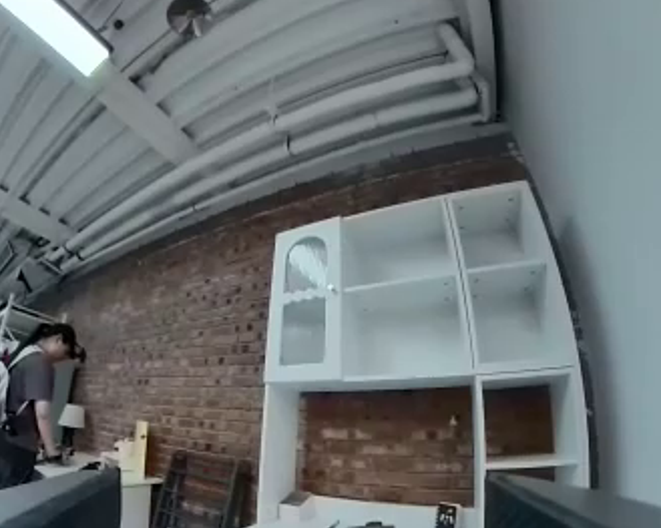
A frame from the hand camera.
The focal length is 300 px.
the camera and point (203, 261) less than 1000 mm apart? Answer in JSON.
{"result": false}
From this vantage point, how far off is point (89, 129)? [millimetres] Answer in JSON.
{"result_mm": 1783}
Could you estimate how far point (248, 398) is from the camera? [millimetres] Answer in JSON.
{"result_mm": 1342}
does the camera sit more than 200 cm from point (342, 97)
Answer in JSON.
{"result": false}
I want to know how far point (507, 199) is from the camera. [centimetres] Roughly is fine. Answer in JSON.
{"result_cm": 107}
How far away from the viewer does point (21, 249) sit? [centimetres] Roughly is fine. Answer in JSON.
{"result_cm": 256}
